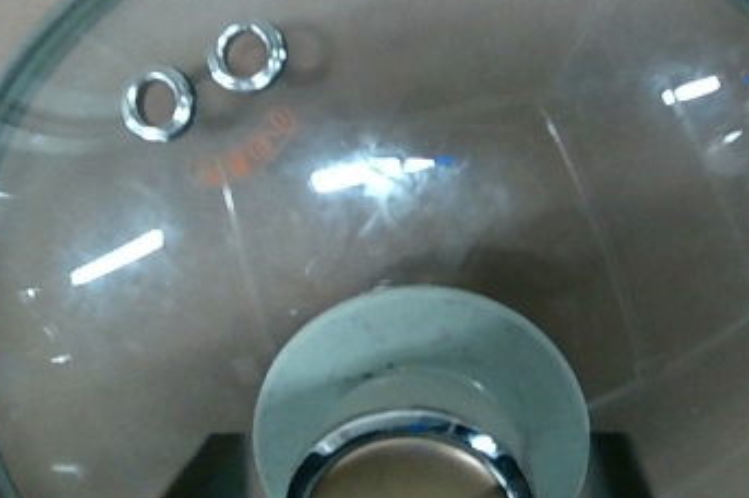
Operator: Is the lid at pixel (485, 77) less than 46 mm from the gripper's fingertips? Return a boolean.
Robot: false
